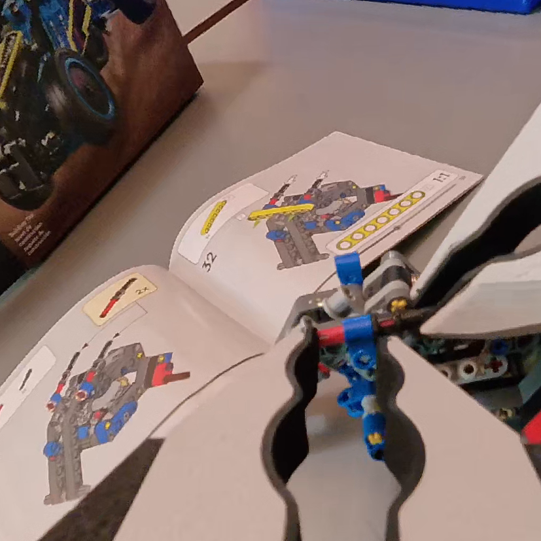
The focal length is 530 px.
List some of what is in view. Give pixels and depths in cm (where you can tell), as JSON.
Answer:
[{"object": "red-and-black axle pin", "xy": [327, 335]}, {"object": "open instruction booklet", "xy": [137, 345], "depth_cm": 23.5}]

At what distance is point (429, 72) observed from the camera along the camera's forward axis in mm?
344

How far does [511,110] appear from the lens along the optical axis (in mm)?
289

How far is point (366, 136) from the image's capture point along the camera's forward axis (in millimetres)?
320

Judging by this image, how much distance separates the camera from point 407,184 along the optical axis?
27.1cm

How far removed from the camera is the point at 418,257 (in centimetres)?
23.7

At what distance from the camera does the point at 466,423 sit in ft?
0.302

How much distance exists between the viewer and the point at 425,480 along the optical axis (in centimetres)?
7.9

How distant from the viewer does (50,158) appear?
0.347 meters
